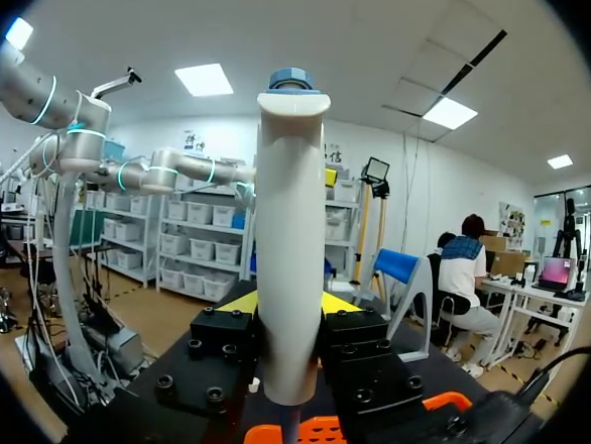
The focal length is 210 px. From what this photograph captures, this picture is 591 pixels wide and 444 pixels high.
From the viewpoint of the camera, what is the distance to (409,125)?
2502 millimetres

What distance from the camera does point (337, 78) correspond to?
1860mm

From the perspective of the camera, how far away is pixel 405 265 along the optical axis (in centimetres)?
46.6

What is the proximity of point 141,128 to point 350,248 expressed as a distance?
4.043 metres

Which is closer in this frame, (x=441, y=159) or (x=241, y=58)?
(x=241, y=58)

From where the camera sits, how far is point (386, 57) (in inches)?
54.01

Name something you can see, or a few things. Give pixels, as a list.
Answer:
- white pipette [290,281]

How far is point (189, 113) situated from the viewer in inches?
109.53

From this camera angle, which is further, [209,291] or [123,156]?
[123,156]

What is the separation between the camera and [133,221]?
267.6cm

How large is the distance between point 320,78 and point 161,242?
2652mm

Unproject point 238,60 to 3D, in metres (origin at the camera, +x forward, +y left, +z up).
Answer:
(1.658, 0.576, 1.651)

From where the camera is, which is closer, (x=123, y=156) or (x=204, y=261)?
(x=204, y=261)

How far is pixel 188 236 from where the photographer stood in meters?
2.489

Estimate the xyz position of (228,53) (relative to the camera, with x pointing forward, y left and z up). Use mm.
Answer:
(1548, 658, 1661)

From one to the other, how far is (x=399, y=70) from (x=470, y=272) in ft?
6.165

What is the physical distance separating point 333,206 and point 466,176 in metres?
2.649

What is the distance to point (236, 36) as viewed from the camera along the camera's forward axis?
1309 millimetres
